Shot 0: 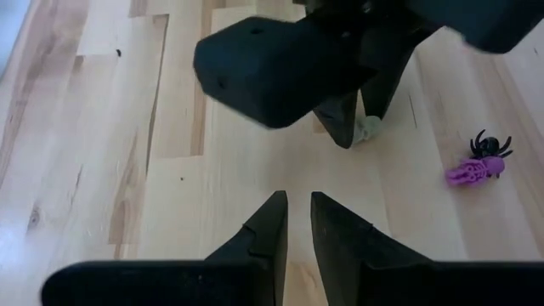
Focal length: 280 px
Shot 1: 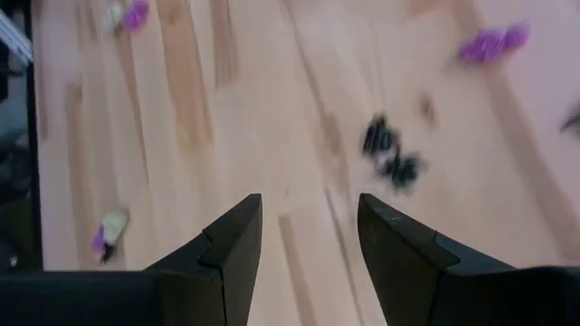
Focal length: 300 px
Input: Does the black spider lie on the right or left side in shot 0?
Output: right
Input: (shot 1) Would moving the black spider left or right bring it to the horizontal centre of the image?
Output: left
